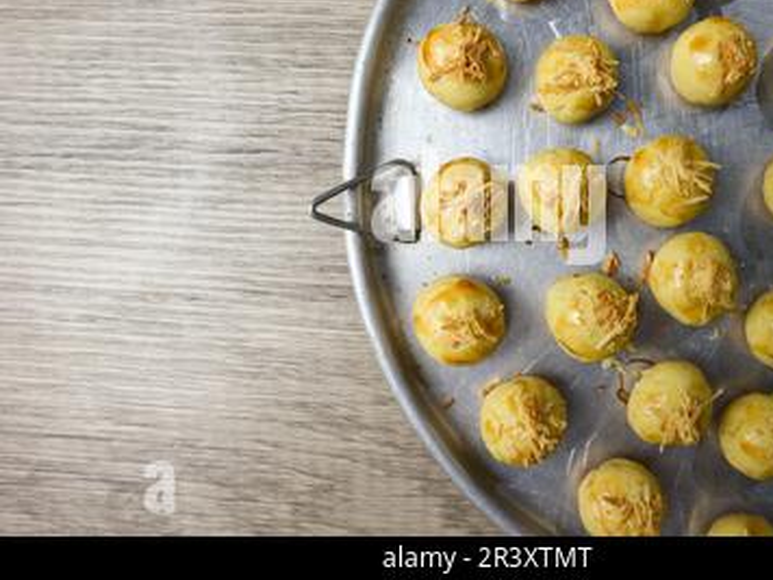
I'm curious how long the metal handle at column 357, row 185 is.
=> Probably 1.5in.
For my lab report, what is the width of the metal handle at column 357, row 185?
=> Roughly 1.0in.
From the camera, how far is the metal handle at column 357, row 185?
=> It's roughly 14.9in from the lens.
